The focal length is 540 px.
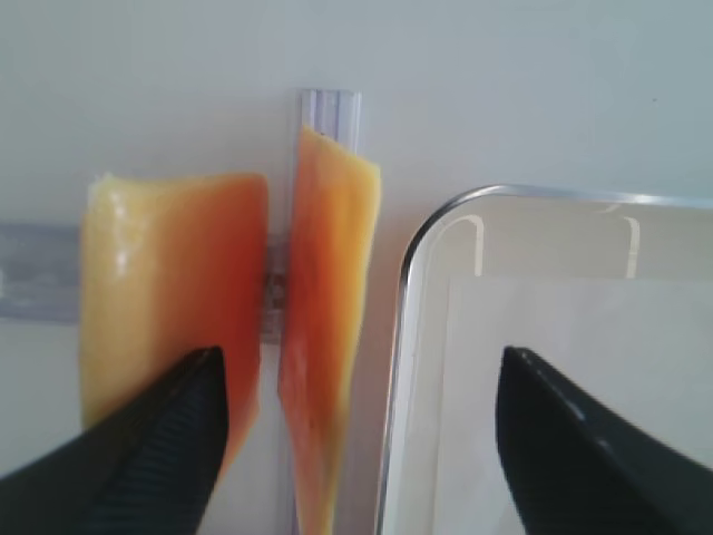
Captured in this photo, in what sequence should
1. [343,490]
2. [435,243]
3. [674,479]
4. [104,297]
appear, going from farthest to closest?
[343,490]
[435,243]
[104,297]
[674,479]

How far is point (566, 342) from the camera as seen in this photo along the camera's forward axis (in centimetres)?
19.9

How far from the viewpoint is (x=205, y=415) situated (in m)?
0.105

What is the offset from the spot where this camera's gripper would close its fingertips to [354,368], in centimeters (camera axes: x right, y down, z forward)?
(-0.2, 1.8, 8.0)

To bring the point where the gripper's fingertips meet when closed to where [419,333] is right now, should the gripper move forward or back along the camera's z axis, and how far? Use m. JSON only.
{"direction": "forward", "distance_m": 0.076}

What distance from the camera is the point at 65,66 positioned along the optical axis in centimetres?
17.4

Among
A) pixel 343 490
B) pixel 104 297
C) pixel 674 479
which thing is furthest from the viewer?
pixel 343 490

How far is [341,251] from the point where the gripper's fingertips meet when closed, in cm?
3.4

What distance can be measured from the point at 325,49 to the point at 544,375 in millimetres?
119

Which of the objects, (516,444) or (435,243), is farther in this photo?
(435,243)

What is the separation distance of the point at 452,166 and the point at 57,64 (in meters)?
0.130

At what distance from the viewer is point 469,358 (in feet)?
0.660

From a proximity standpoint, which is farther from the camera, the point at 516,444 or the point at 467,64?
the point at 467,64

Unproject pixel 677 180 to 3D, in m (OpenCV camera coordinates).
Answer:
(0.106, -0.021, 0.182)

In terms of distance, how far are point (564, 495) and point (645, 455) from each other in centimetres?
1.8

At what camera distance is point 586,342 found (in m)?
0.199

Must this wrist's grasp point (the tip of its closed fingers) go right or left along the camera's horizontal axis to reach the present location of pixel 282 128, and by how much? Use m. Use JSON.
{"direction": "left", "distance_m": 0.026}

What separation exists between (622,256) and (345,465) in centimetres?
12.8

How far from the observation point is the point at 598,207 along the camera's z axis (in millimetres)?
186

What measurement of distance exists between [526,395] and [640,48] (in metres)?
0.125

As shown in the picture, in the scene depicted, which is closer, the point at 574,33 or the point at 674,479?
the point at 674,479

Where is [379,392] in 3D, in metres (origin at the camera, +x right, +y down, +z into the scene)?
(0.008, 0.055, 0.204)

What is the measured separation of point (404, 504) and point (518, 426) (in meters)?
0.127

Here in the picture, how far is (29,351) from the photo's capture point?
0.199 metres

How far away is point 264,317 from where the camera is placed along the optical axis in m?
0.190

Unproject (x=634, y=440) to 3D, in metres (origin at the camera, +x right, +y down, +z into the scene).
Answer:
(0.041, 0.029, 0.081)

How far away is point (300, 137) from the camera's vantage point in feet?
0.572
